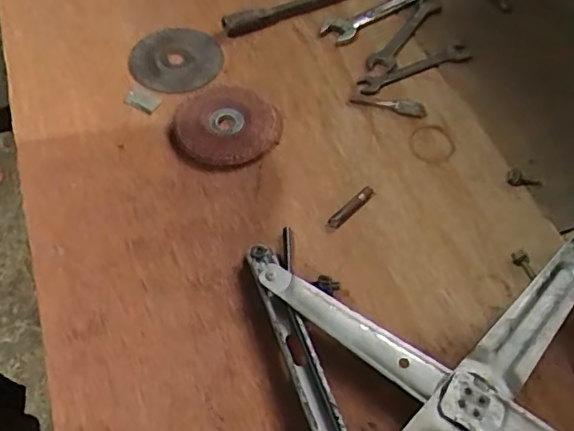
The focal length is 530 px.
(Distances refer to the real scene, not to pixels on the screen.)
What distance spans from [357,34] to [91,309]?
35.5 cm

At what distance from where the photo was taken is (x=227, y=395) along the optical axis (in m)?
0.343

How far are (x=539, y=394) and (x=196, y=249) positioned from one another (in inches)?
10.01

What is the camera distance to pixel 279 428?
334 millimetres

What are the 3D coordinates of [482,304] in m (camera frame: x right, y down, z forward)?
(0.140, 0.063, 0.382)

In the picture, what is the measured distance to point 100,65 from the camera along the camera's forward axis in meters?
0.496

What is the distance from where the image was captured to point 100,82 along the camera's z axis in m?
0.488

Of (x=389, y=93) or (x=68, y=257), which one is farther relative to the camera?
(x=389, y=93)

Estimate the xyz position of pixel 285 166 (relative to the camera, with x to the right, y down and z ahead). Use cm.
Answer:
(-0.1, -4.0, 44.4)

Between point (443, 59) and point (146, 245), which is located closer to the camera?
point (146, 245)

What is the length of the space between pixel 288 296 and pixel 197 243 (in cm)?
8.6

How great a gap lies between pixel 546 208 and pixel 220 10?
35.9 centimetres

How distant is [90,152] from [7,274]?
1.108m

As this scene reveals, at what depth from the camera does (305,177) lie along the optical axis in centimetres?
44.0

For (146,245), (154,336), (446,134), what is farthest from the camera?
(446,134)

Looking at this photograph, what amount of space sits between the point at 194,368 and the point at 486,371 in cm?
18.7

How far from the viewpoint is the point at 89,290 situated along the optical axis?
37.8cm

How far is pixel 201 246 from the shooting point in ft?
1.309

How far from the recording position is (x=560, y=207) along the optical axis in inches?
16.82

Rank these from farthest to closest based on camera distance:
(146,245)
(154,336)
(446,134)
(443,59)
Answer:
(443,59) → (446,134) → (146,245) → (154,336)

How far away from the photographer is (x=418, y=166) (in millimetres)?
446

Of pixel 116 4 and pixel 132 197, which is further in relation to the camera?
pixel 116 4

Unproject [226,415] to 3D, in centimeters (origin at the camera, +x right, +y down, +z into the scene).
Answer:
(-3.8, 12.6, 33.5)
